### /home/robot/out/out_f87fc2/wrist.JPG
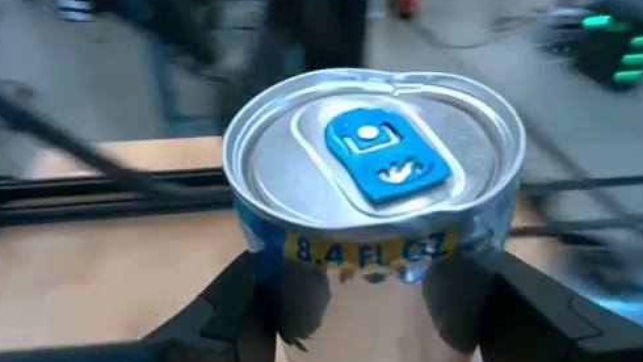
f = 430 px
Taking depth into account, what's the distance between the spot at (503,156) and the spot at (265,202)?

4.4 cm

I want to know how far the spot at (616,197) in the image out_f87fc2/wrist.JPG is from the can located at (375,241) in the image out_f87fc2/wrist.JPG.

245.4 cm

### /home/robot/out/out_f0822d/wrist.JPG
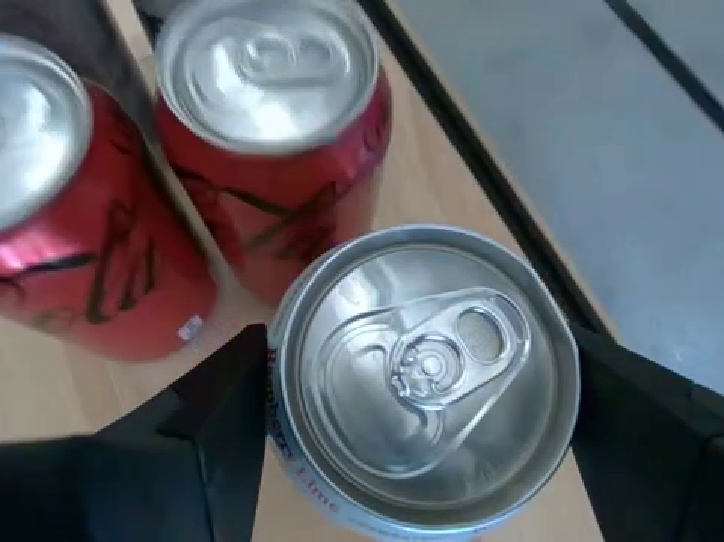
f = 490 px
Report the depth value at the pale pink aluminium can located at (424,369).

9.2 cm

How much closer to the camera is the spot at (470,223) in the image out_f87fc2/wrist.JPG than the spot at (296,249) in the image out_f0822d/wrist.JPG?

7.8 cm

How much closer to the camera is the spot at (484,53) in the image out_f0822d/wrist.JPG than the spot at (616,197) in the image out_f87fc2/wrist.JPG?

58.8 cm

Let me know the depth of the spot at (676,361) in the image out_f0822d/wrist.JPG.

115.3 cm

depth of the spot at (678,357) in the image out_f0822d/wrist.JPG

115.8 cm

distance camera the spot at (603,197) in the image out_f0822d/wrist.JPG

130.3 cm

